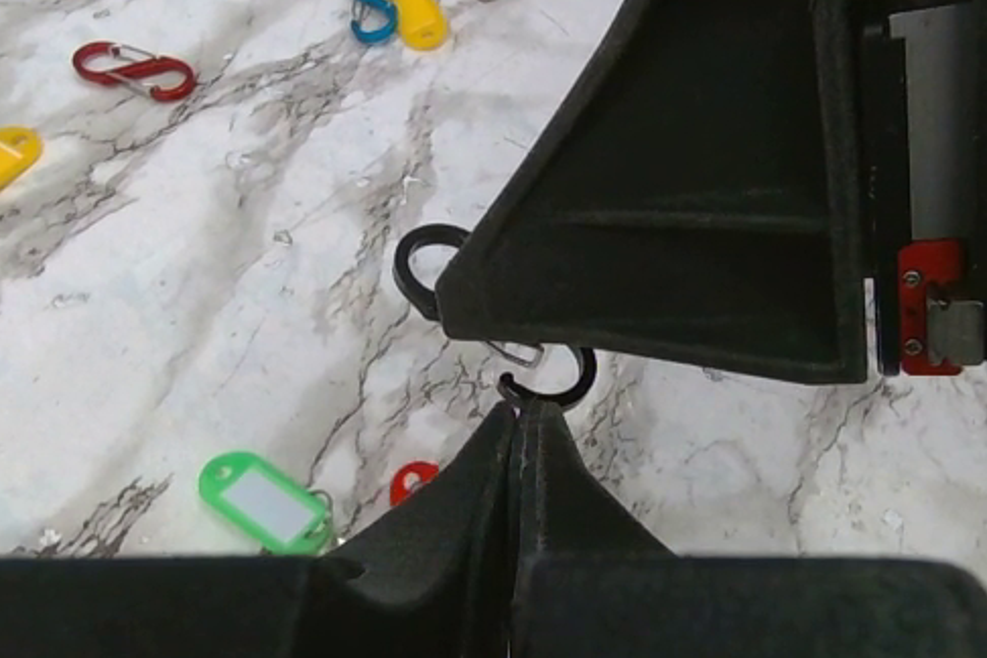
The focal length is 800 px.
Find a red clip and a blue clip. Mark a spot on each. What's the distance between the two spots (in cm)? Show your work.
Red clip: at (133, 68), depth ≈ 34.2 cm
Blue clip: at (384, 29), depth ≈ 37.1 cm
Offset in the image plane ≈ 10.6 cm
Depth offset = 37.1 - 34.2 = 2.9 cm
Straight-line distance = √(offset in the image plane² + depth offset²) = √(10.6² + 2.9²) = 11.0 cm
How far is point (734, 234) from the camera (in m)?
0.124
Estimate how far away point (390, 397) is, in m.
0.290
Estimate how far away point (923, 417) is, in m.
0.316
